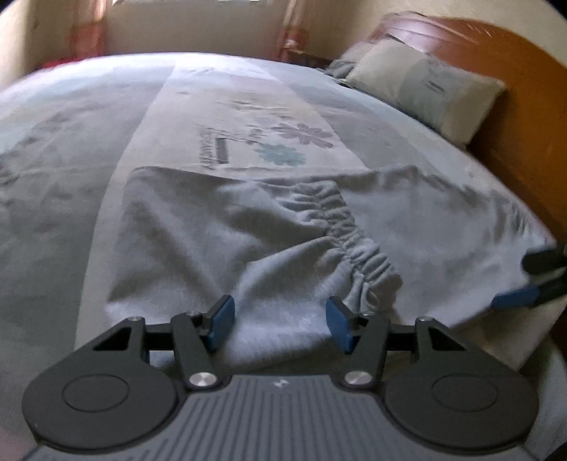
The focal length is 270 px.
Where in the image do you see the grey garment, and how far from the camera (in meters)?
(198, 248), 0.173 meters

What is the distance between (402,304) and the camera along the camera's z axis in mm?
194

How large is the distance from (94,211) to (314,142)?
0.329 metres

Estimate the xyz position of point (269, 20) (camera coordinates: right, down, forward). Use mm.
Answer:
(-97, -1960, 1763)

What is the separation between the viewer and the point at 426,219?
30.3 centimetres

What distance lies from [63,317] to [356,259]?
203mm

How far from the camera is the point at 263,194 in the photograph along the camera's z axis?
8.42 inches

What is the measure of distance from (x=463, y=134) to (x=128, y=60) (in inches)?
52.40

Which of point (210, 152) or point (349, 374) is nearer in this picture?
point (349, 374)

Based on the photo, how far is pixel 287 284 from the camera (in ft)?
0.551

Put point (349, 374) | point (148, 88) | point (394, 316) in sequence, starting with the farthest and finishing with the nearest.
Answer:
point (148, 88)
point (394, 316)
point (349, 374)

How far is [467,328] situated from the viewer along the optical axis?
0.195 m

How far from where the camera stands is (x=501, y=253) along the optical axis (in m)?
0.305

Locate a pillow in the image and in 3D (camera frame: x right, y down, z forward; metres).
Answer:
(425, 88), at (0.546, -0.565, 0.767)

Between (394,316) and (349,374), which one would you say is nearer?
(349,374)

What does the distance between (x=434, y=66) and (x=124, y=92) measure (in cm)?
106.1

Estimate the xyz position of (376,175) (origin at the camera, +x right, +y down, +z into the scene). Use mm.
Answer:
(132, -88, 341)

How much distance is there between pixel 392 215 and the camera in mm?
287

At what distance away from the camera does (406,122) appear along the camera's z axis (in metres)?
0.744

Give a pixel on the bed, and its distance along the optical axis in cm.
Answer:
(63,149), 24.4 cm

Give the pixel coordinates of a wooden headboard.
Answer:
(524, 117)
